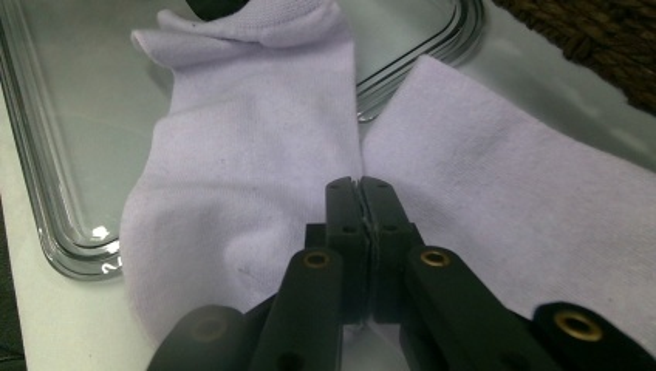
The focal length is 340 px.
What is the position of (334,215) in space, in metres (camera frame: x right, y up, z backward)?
(0.002, -0.007, -0.079)

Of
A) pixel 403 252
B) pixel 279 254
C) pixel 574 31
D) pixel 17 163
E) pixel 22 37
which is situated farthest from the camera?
pixel 22 37

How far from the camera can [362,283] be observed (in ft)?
0.24

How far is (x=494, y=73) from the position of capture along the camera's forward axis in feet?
0.43

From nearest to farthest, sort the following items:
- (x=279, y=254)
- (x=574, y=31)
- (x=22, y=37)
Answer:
1. (x=279, y=254)
2. (x=574, y=31)
3. (x=22, y=37)

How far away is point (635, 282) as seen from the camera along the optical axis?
3.01 inches

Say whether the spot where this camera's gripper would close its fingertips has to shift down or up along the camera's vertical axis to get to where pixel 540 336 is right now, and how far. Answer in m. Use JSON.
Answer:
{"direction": "down", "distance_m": 0.017}

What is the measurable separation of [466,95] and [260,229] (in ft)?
0.23

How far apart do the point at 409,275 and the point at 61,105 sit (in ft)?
0.60

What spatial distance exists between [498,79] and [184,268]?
0.421 ft

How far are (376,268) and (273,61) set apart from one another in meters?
0.09

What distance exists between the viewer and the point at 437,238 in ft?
0.29

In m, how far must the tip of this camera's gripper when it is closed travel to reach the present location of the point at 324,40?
0.06

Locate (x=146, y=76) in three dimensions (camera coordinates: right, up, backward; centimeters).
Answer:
(-8.6, 5.2, -15.9)

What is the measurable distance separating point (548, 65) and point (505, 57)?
0.051 ft

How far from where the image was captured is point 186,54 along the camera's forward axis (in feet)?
0.43

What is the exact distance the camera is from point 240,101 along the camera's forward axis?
120mm

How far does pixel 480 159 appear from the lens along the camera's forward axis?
0.304 feet

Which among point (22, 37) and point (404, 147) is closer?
point (404, 147)

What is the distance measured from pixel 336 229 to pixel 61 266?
0.381 feet

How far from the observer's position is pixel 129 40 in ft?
0.56

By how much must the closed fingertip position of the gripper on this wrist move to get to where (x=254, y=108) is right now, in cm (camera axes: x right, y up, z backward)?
(-3.4, 3.3, -0.4)

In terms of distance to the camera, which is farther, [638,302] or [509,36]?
[509,36]

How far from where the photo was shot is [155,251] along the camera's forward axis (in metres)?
0.09

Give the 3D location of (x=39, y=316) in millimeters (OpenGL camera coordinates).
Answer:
(-103, -47, -120)

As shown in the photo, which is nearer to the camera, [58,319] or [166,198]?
[166,198]

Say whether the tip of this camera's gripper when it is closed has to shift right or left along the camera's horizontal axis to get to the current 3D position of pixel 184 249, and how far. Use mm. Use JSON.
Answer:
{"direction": "left", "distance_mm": 49}
